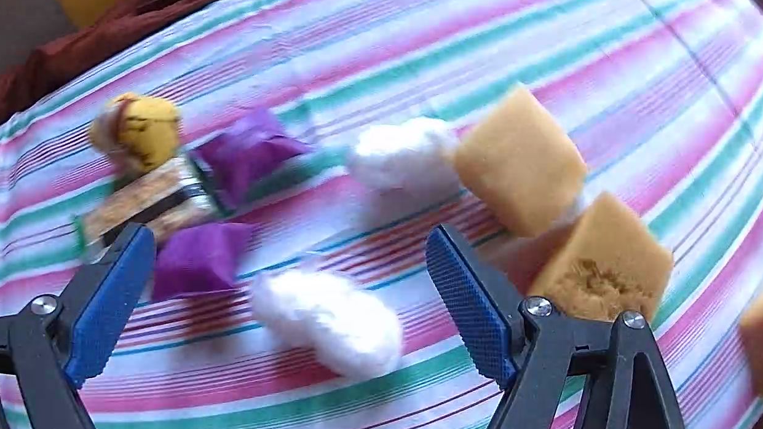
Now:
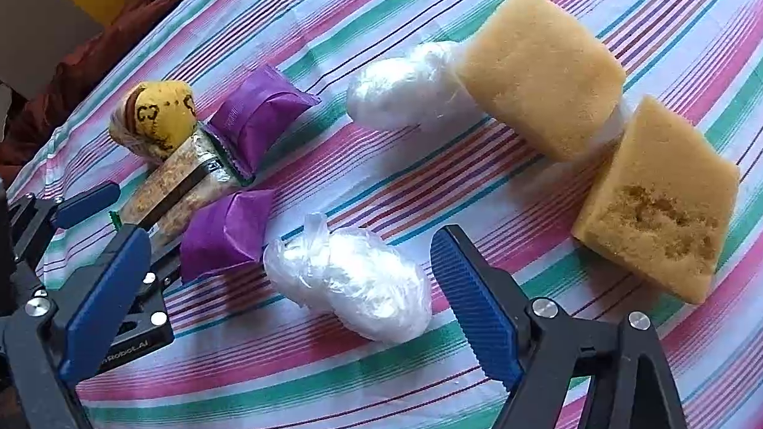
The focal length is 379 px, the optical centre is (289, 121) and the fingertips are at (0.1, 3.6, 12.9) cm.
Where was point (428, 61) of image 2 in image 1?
[427, 135]
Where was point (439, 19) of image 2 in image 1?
[431, 98]
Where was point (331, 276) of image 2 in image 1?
[318, 311]
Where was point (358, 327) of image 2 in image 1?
[333, 361]
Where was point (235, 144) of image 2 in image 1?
[224, 175]
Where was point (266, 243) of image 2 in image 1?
[241, 273]
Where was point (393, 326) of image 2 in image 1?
[370, 361]
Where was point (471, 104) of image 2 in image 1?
[452, 178]
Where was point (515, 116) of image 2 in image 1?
[495, 193]
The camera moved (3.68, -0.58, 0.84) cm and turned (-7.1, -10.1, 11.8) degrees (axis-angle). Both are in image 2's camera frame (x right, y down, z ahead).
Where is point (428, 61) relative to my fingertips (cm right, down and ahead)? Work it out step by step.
Match in image 1: (427, 135)
Lens distortion: small
Without the rotation = (427, 135) rotated by (7.1, 10.1, -11.8) degrees = (505, 49)
Shift in x = 505 − 428 = 77 px
Pixels from centre = 505 − 289 = 216 px
Depth = (focal length × move right − pixels from centre × move ahead) / shift = (379 × 3.68 − 216 × 0.84) / 77 = (1394.72 − 181.44) / 77 = 1213.28 / 77 = 15.8 cm
Right of the camera ≈ 6.1 cm
Down from the camera ≈ -2.6 cm
From the fingertips = (right, down, depth) − fingertips = (6.1, -2.6, 15.8) − (0.1, 3.6, 12.9) = (6.0, -6.2, 2.9) cm
Between the fingers? no
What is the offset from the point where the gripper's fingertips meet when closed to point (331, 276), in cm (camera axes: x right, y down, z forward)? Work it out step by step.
Match in image 1: (318, 311)
Lens distortion: noticeable, but triangulation still works here
Without the rotation = (318, 311) rotated by (7.1, 10.1, -11.8) degrees = (417, 245)
Shift in x = 417 − 331 = 86 px
Pixels from centre = 417 − 289 = 128 px
Depth = (focal length × move right − pixels from centre × move ahead) / shift = (379 × 3.68 − 128 × 0.84) / 86 = (1394.72 − 107.52) / 86 = 1287.2 / 86 = 15.0 cm
Right of the camera ≈ 1.8 cm
Down from the camera ≈ 6.5 cm
From the fingertips = (right, down, depth) − fingertips = (1.8, 6.5, 15.0) − (0.1, 3.6, 12.9) = (1.7, 2.9, 2.1) cm
Between the fingers? no
